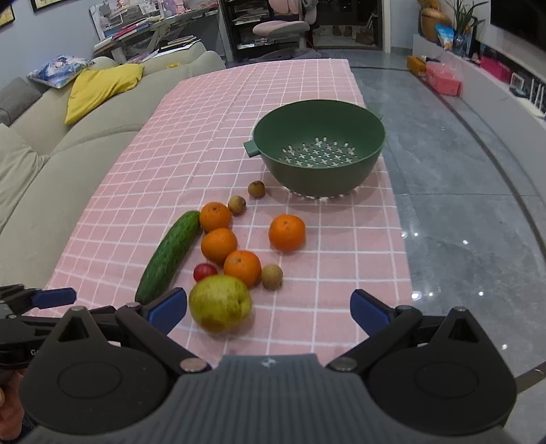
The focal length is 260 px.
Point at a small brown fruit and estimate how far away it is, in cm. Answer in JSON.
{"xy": [272, 273], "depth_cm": 28.3}
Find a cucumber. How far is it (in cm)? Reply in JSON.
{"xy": [160, 272], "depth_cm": 29.7}
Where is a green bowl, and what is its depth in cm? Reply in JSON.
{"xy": [321, 148], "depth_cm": 44.1}
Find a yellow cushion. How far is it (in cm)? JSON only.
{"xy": [94, 87], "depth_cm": 96.5}
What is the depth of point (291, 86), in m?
0.66
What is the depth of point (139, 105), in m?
0.81
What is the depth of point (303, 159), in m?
0.43
